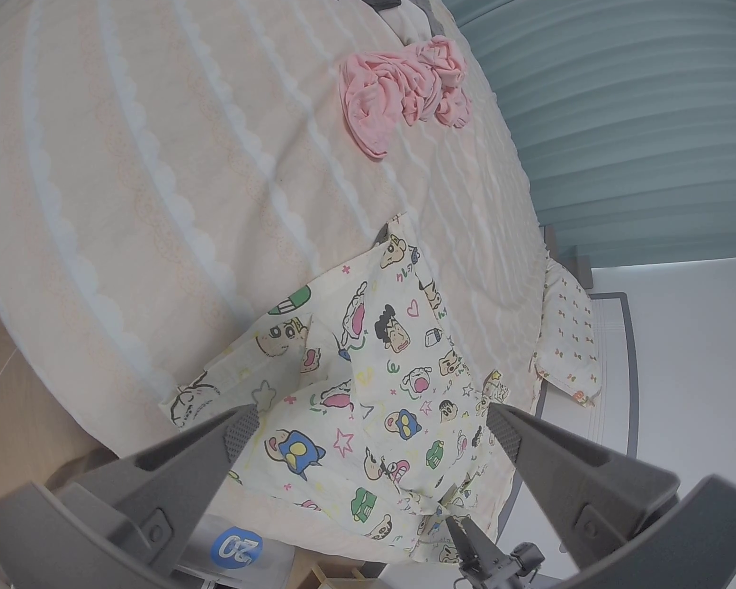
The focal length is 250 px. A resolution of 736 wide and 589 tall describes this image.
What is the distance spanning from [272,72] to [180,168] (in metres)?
0.144

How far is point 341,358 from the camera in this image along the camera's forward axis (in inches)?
8.03

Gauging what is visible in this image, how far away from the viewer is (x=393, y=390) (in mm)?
268

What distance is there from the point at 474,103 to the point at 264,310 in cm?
81.7

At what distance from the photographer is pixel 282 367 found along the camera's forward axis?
7.04 inches

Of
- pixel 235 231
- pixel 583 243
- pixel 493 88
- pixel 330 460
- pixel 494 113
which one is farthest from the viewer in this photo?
pixel 583 243

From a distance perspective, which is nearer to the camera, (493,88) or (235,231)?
(235,231)

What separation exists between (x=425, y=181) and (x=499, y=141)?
2.222ft

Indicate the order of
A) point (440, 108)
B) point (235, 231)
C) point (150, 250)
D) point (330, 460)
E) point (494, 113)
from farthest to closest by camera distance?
1. point (494, 113)
2. point (440, 108)
3. point (330, 460)
4. point (235, 231)
5. point (150, 250)

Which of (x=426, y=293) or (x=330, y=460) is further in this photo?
(x=426, y=293)

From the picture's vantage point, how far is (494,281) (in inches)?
19.90

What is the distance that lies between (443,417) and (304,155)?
1.248ft

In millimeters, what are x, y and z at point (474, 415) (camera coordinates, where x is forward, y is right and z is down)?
(407, 196, 226)

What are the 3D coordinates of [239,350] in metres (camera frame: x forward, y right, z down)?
(0.156, -0.089, 0.039)

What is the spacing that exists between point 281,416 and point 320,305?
9.5cm

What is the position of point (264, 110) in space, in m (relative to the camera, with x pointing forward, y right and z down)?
(0.180, -0.095, -0.167)

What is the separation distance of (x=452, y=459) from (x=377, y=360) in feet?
0.868

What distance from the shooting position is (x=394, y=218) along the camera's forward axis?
0.279 meters

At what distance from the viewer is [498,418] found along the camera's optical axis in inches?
3.34

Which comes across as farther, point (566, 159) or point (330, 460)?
point (566, 159)

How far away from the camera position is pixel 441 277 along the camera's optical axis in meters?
0.344

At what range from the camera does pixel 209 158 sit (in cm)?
15.1

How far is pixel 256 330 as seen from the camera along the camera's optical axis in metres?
0.172
